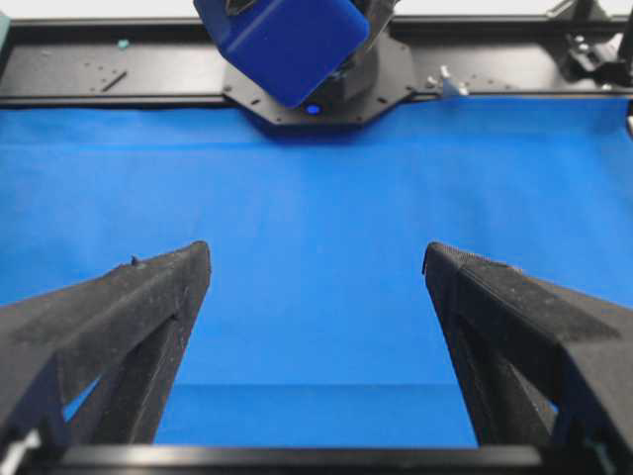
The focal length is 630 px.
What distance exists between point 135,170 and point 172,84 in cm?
14.9

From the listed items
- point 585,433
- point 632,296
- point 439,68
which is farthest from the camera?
point 439,68

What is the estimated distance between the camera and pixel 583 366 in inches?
3.46

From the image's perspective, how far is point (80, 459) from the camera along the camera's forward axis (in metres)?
0.095

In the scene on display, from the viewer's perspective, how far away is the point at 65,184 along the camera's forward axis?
0.576 metres

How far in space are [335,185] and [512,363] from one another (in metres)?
0.467

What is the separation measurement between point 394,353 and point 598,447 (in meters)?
0.376

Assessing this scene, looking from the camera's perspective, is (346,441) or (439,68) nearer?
(346,441)

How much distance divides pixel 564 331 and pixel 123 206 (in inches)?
19.85

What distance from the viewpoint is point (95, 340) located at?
0.333 feet

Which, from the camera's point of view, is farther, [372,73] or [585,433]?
[372,73]

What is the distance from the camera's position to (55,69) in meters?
0.717

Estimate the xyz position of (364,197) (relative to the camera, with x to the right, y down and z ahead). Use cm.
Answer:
(5.3, -3.2, 56.1)

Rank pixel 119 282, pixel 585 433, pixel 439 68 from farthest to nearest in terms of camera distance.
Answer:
pixel 439 68 > pixel 119 282 > pixel 585 433

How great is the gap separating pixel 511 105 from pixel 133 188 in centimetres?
37.1

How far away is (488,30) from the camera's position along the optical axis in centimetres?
75.8

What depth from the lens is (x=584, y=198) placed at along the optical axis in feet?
1.825

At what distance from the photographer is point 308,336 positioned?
0.464 meters

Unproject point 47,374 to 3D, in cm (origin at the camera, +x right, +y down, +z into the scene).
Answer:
(-3.7, 2.0, 9.0)

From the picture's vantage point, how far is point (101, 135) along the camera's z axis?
0.621 meters

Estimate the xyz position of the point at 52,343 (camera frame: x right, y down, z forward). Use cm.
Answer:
(-3.7, 1.6, 9.3)

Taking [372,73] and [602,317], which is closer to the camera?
[602,317]

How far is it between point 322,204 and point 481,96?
203mm
